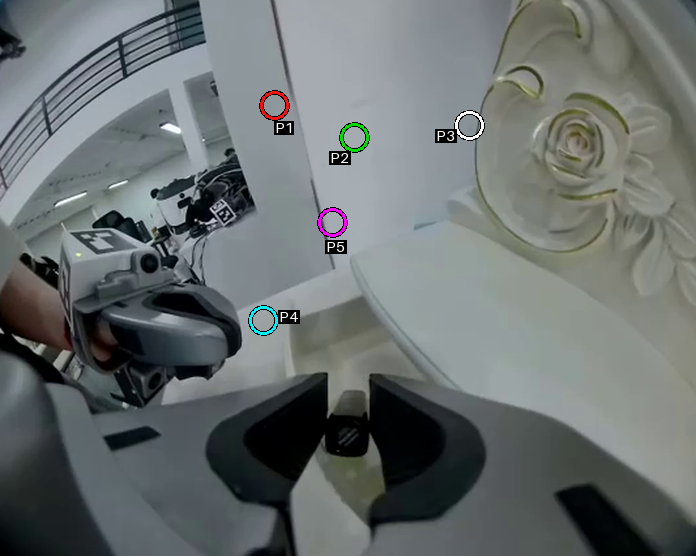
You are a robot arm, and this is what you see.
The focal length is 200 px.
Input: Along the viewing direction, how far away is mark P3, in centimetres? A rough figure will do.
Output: 16 centimeters
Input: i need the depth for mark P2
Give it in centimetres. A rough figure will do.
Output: 36 centimeters
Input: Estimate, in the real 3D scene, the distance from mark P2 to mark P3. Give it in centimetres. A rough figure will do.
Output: 27 centimeters
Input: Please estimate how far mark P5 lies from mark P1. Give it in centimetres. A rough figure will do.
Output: 49 centimeters
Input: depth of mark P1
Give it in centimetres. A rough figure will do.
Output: 54 centimeters
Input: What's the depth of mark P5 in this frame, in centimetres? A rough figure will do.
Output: 74 centimeters
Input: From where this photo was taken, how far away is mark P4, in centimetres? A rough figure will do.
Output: 27 centimeters
